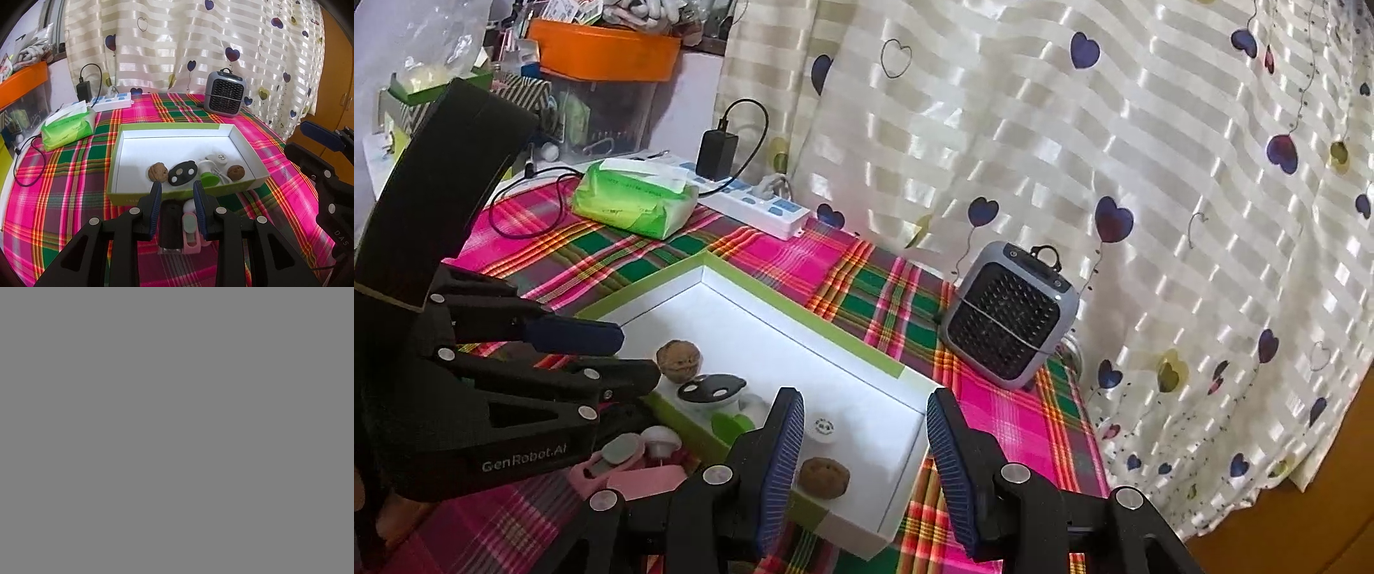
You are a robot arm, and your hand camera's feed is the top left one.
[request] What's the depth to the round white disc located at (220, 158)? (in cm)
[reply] Depth: 22.4 centimetres.
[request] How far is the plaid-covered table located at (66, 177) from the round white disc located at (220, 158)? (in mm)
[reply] ~271 millimetres
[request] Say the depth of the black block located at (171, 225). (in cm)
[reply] It's 13.5 centimetres away.
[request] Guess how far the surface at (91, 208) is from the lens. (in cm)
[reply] 14.9 centimetres.
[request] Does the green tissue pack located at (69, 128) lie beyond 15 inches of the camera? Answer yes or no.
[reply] no
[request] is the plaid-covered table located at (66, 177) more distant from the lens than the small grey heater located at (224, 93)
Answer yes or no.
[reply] no
